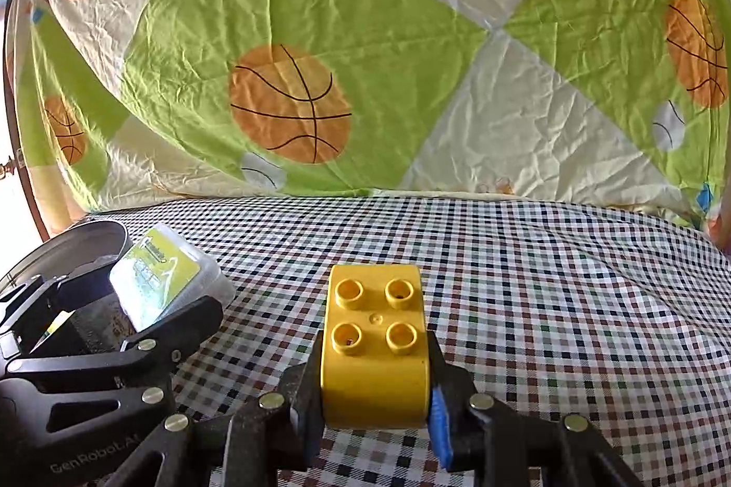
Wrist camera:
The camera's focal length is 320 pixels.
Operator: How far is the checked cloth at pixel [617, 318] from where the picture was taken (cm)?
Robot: 20.0 cm
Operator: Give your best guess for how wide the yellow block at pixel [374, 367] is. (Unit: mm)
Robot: 31 mm
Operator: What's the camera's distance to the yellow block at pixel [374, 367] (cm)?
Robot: 8.8 cm
